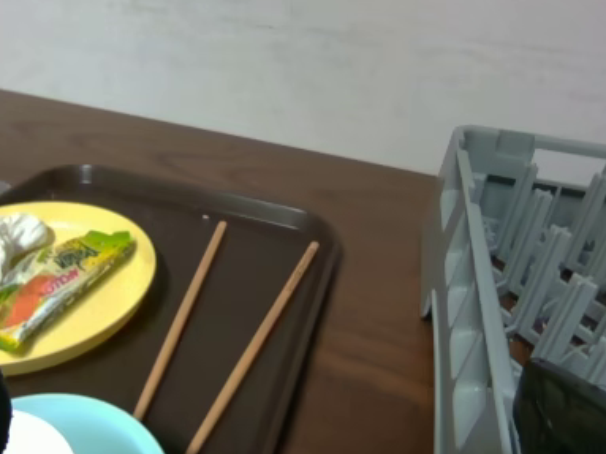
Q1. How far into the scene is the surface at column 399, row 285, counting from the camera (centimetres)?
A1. 42

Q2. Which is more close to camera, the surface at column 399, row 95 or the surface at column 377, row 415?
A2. surface at column 377, row 415

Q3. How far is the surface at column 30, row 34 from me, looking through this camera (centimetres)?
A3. 65

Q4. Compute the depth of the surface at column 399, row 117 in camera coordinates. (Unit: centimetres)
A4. 58

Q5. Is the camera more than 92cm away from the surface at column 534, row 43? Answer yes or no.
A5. No.

